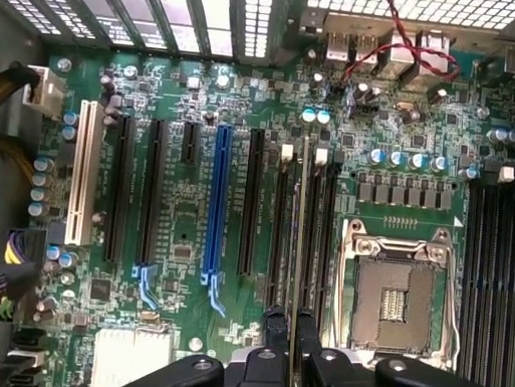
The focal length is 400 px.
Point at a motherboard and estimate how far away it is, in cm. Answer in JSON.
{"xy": [234, 178], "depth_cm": 24.9}
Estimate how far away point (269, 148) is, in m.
0.25
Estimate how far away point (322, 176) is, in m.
0.25
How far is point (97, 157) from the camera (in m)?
0.24
